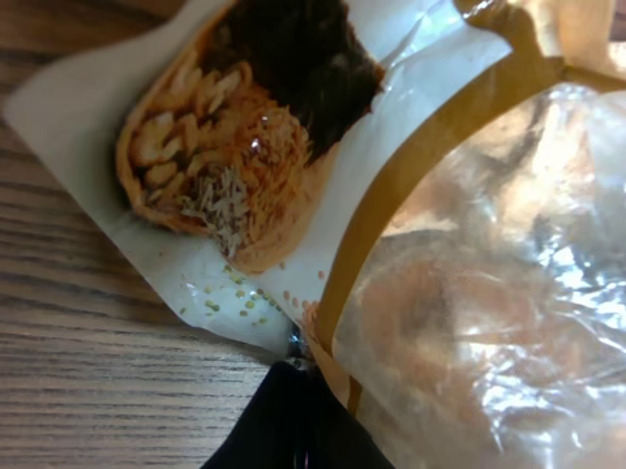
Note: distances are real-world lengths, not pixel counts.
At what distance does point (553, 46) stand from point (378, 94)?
3.7 centimetres

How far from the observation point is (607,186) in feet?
0.311

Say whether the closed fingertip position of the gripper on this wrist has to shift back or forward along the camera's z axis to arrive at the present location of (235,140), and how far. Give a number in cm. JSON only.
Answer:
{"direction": "back", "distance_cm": 1.9}

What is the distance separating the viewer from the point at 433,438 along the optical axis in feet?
0.335

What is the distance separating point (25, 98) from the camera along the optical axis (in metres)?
0.070

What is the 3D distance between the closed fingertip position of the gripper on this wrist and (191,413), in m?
0.030

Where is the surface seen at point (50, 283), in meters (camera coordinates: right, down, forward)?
(-0.053, 0.010, 0.084)

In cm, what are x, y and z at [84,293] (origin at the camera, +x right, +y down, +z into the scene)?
(-4.7, 1.2, 8.6)

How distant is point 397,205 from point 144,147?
4.8 centimetres

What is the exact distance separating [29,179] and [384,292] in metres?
0.072

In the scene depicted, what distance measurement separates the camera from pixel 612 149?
0.302ft

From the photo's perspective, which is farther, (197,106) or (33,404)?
(33,404)

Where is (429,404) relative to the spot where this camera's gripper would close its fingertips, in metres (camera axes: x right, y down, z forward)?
(0.030, 0.006, 0.003)

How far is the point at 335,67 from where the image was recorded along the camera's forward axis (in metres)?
0.075

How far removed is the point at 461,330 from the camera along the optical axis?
0.316ft

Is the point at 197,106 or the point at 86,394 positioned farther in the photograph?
the point at 86,394

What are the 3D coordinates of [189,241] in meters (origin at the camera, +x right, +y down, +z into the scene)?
(-0.024, 0.001, 0.081)

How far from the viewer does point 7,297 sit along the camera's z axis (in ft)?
0.274

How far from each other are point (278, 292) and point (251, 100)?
0.037m

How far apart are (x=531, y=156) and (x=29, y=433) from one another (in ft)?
0.423

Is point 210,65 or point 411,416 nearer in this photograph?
point 210,65

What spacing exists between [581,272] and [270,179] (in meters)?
0.078

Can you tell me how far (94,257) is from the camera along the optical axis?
3.29 inches

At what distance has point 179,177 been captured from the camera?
0.077 metres

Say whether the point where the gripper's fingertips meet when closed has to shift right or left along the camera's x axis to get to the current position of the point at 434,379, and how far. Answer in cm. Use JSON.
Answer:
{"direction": "right", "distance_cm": 3.1}
